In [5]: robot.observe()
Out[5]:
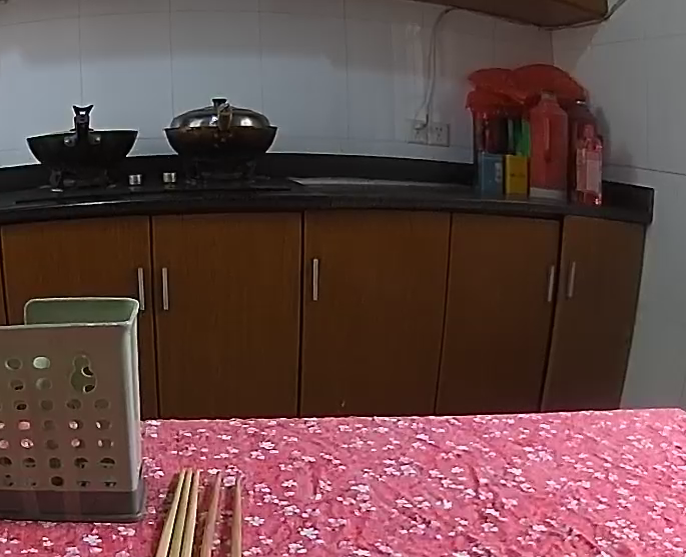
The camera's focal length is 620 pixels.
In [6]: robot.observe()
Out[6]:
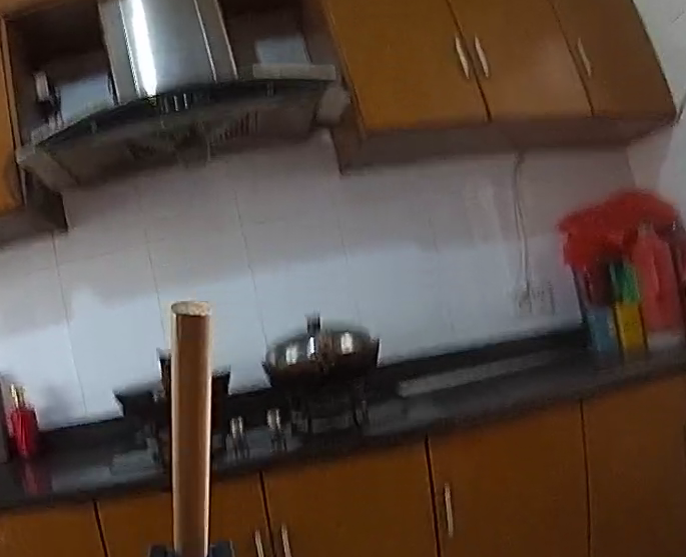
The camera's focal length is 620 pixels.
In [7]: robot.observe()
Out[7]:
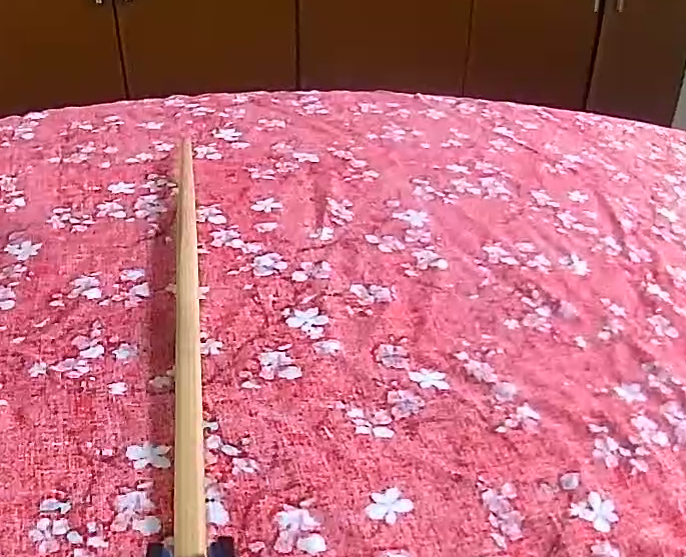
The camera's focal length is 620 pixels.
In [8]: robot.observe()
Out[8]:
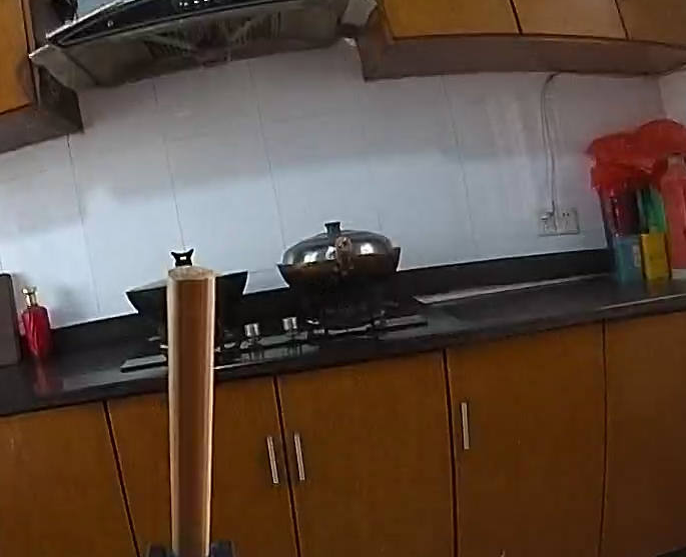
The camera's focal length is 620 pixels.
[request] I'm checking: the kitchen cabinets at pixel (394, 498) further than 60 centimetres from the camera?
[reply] Yes
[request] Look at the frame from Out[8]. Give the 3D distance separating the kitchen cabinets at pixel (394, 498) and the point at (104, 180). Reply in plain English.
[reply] A string stretched from the kitchen cabinets at pixel (394, 498) to the point at (104, 180) would measure 124 centimetres.
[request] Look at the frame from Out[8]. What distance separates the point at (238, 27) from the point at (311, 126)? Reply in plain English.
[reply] The distance separating the point at (238, 27) and the point at (311, 126) is roughly 41 centimetres.
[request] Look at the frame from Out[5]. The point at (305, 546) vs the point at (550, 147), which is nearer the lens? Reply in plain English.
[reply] Of the point at (305, 546) and the point at (550, 147), nearest the camera position is the point at (305, 546).
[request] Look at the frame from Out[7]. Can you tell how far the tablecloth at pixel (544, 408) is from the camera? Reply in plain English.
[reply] Along the camera's viewing axis, the tablecloth at pixel (544, 408) is 17 centimetres out.
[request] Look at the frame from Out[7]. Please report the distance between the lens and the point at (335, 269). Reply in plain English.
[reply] Measured from the camera, the point at (335, 269) is 21 centimetres away.
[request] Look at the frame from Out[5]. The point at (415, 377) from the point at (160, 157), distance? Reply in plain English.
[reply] The point at (160, 157) lies at a distance from the point at (415, 377) of about 103 centimetres.
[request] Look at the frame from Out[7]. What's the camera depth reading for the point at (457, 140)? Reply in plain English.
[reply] The point at (457, 140) has a depth from the camera of 30 centimetres.
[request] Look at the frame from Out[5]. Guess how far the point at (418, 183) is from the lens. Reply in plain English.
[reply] The point at (418, 183) has a depth from the camera of 212 centimetres.
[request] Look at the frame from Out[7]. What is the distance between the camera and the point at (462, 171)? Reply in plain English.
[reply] The picture puts the point at (462, 171) at a depth of 27 centimetres.
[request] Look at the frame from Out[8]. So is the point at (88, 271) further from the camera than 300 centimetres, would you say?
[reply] No
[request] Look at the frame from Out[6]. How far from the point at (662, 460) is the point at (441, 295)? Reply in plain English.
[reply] Measured point to point, the point at (441, 295) and the point at (662, 460) are 85 centimetres apart.
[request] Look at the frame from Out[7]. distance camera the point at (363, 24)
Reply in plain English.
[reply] The range from the camera to the point at (363, 24) is 131 centimetres.
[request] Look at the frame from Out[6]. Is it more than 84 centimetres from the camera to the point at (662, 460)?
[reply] Yes
